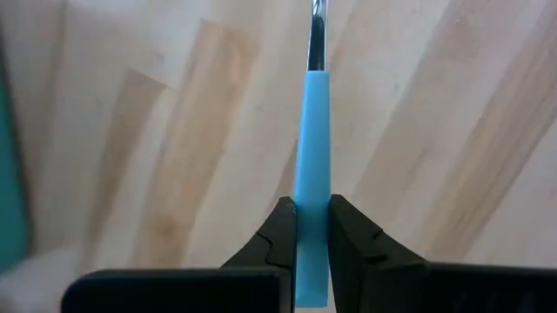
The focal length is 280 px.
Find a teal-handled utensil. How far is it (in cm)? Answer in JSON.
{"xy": [312, 181], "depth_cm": 9.2}
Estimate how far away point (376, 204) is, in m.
0.179
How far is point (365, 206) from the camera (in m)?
0.181
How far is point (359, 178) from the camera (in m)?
0.178
